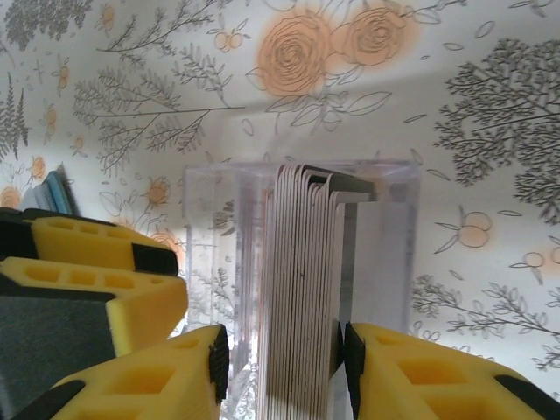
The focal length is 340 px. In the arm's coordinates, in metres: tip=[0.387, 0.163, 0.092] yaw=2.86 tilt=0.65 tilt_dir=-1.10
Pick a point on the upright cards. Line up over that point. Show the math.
Upright cards: at (297, 290)
Going straight down, the gripper lands at: (286, 339)
Gap right in the picture ≈ 0.004 m
Gap up in the picture ≈ 0.014 m
Picture right, in the arm's axes = (cos(yaw), sin(yaw)) = (cos(2.86), sin(2.86)) = (-0.961, 0.278)
Picture up, in the arm's axes = (-sin(yaw), cos(yaw)) = (-0.278, -0.961)
Move = gap right × picture right + gap up × picture up = 0.004 × (-0.961, 0.278) + 0.014 × (-0.278, -0.961) = (-0.008, -0.012) m
New position = tip + move = (0.387, 0.163) + (-0.008, -0.012) = (0.379, 0.151) m
Length of the move = √((-0.008)² + (-0.012)²) = 0.014 m
Lined up before the move (within 0.02 m)? 0.014 < 0.02, so yes
